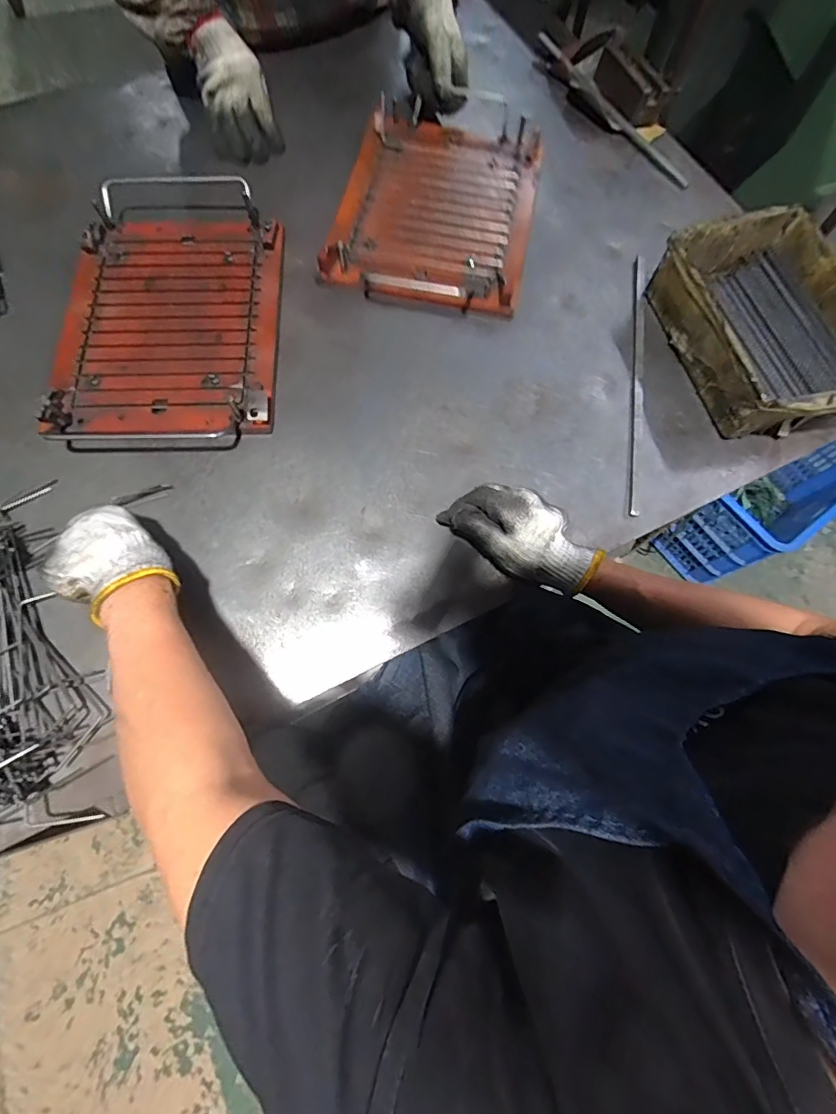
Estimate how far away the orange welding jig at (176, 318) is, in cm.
55.4
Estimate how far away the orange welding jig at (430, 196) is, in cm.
61.5
